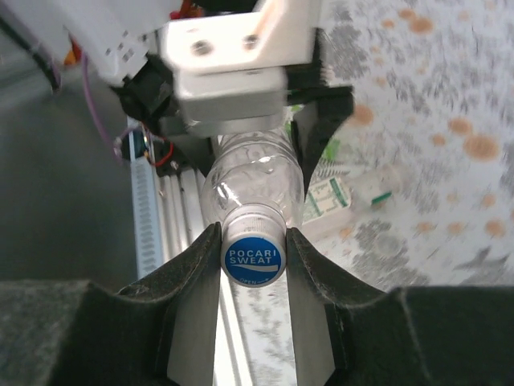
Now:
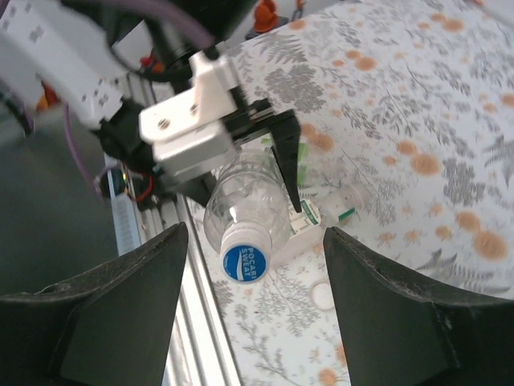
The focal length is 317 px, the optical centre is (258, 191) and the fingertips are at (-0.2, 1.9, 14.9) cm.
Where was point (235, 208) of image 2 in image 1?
[241, 187]
